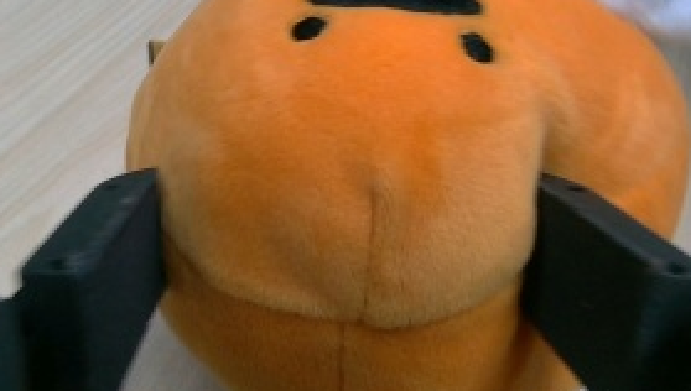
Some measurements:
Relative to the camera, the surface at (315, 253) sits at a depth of 7cm.
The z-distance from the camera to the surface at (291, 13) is 8cm.
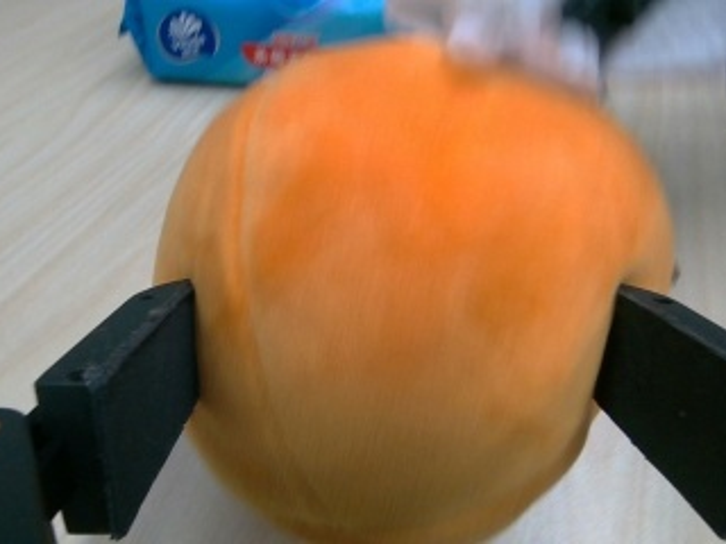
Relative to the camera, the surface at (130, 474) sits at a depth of 7cm.
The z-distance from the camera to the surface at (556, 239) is 8cm.
